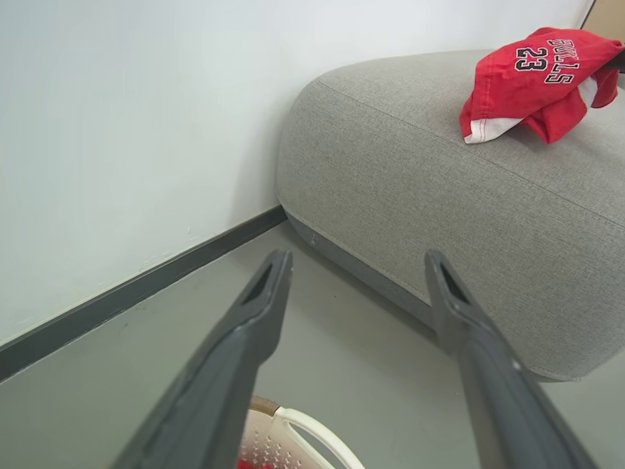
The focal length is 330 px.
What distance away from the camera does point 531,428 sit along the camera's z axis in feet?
0.194

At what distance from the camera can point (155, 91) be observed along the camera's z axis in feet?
1.288

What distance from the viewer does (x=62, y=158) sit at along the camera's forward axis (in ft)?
1.185

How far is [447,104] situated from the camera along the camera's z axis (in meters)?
0.405

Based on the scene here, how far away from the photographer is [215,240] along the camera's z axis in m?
0.590

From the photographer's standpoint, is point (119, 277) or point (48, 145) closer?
point (48, 145)

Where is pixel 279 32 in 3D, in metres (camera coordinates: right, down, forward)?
(-0.043, -0.276, 0.462)

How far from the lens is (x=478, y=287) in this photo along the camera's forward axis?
38.4 centimetres

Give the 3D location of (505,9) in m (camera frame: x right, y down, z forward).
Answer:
(0.599, -0.705, 0.949)

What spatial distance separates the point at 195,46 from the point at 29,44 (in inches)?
6.09

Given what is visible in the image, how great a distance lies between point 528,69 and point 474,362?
355mm

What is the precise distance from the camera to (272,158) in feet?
1.946

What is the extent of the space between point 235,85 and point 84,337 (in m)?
0.401

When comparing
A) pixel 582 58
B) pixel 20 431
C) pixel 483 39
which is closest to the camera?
pixel 582 58

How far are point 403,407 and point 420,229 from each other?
0.260 m

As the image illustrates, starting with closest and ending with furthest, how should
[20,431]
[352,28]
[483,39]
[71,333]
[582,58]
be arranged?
[582,58] → [20,431] → [71,333] → [352,28] → [483,39]

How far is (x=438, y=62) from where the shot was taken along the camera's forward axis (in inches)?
21.74

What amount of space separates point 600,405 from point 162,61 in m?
0.810

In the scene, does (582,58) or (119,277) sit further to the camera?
(119,277)

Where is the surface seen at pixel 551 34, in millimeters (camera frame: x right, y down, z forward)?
(262, -222, 326)

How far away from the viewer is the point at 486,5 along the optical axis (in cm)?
84.6

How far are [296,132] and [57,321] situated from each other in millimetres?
402

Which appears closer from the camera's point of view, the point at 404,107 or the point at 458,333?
the point at 458,333
